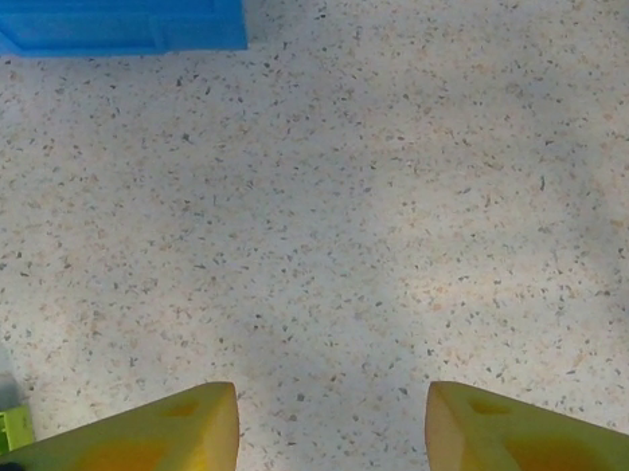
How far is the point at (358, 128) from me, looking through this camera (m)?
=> 0.280
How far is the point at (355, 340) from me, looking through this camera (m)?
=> 0.263
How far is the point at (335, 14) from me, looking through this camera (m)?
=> 0.290
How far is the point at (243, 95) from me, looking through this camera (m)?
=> 0.280
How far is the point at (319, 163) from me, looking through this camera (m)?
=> 0.276
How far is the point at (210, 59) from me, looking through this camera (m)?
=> 0.282
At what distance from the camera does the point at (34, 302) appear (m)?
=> 0.259
